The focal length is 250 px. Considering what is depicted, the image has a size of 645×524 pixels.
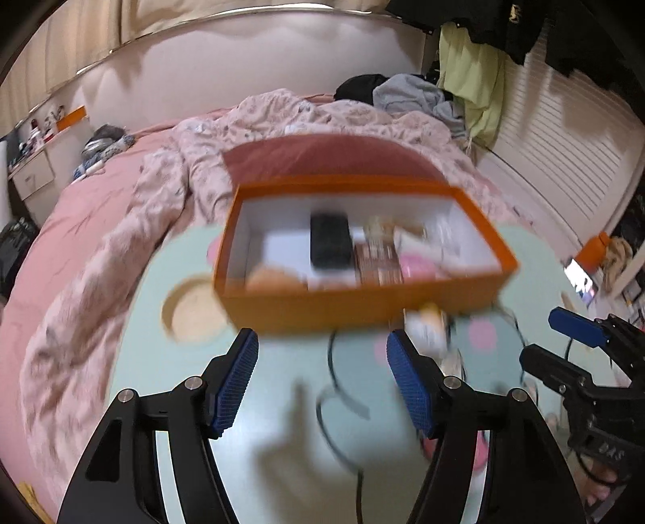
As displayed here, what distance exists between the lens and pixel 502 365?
0.564 ft

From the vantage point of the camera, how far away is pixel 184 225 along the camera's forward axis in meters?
0.454

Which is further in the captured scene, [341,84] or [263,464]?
[341,84]

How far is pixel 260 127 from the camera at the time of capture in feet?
2.380

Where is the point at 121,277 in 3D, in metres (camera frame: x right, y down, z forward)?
(-0.301, 0.011, 0.287)

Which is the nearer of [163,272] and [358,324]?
[358,324]

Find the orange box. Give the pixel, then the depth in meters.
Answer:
(342, 312), 0.172 meters

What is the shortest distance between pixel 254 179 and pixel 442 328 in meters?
0.319

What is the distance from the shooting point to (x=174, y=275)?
0.771 ft

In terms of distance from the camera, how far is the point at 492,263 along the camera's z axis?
19.9 cm

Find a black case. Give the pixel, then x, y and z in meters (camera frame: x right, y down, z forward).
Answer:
[328, 241], at (0.007, -0.026, 0.227)

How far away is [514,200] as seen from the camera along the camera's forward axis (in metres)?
0.659

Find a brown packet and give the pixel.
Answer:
(379, 263)

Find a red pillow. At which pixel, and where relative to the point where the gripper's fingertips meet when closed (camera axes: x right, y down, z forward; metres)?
(322, 157), offset (0.002, -0.176, 0.158)

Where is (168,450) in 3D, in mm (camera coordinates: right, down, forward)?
(-114, 134, 122)

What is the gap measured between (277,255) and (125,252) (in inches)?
10.42

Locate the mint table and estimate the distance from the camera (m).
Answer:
(274, 406), 0.157 m

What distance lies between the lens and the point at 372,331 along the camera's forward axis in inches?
7.86

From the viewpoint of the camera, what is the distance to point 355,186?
0.237m

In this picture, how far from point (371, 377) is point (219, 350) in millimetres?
123

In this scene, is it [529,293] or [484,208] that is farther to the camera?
[484,208]

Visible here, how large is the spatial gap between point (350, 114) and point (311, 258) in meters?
0.869
